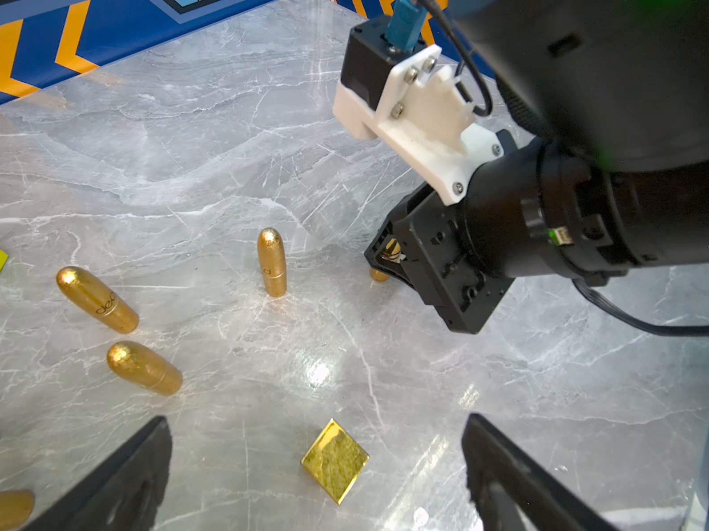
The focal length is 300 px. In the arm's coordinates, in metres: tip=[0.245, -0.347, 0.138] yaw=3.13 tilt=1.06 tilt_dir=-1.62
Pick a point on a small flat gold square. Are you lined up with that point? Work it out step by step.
Small flat gold square: pixel (336, 461)
Where the gripper would land if it went straight down: (312, 442)
Gap right in the picture: about 0.011 m
Gap up in the picture: about -0.006 m
Picture right, in the arm's axes = (cos(yaw), sin(yaw)) = (cos(3.13), sin(3.13)) = (-1.000, 0.012)
Picture up, in the arm's axes = (-sin(yaw), cos(yaw)) = (-0.012, -1.000)
Move = gap right * picture right + gap up * picture up = 0.011 * (-1.000, 0.012) + (-0.006) * (-0.012, -1.000) = (-0.011, 0.006) m
New position = tip + move = (0.245, -0.347) + (-0.011, 0.006) = (0.234, -0.341) m
Distance to move = sqrt((-0.011)^2 + 0.006^2) = 0.013 m
Lined up (within 0.02 m)? 0.013 < 0.02, so yes
